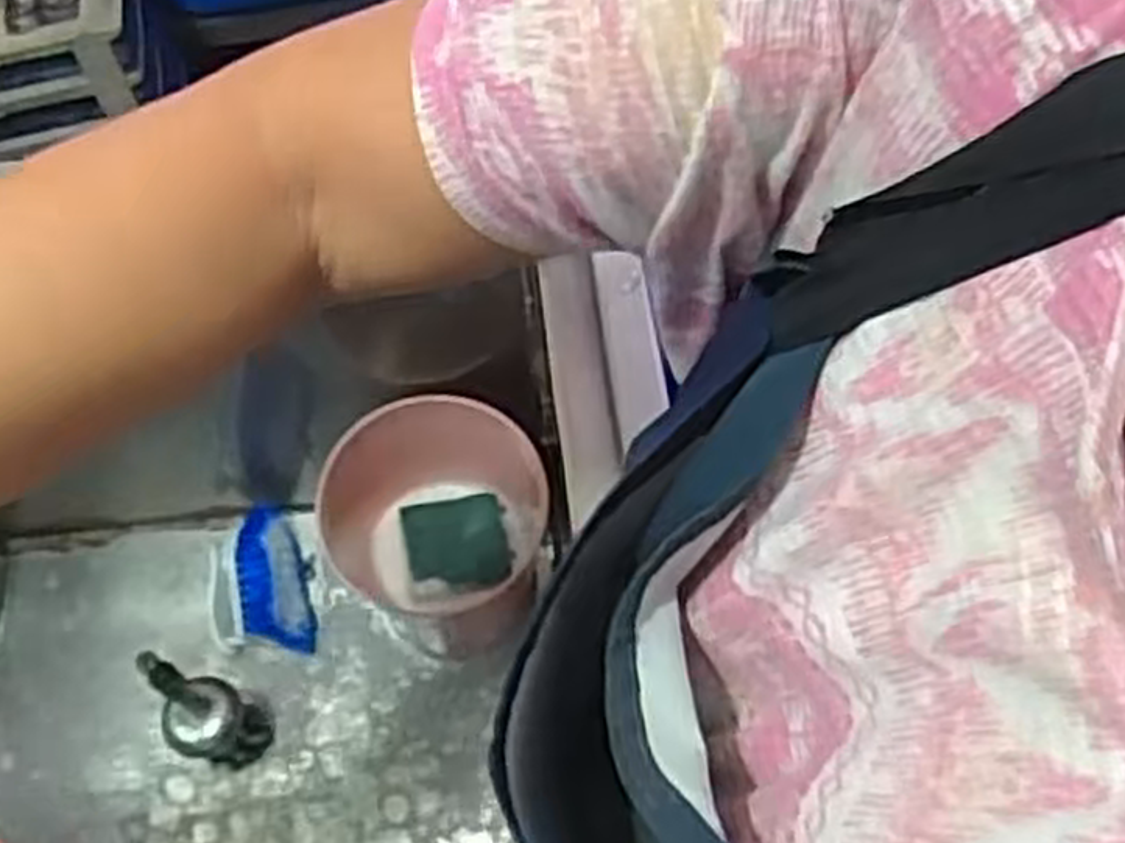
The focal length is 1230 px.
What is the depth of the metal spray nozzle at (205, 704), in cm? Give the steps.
Endpoints: (136, 666), (273, 718)
Real span ~ 9.8 cm
Span in the image = sqrt((273 - 136)**2 + (718 - 666)**2) = 147 px
Depth = focal length * real span / span in the image = 1230 * 9.8 / 147 = 82.0 cm
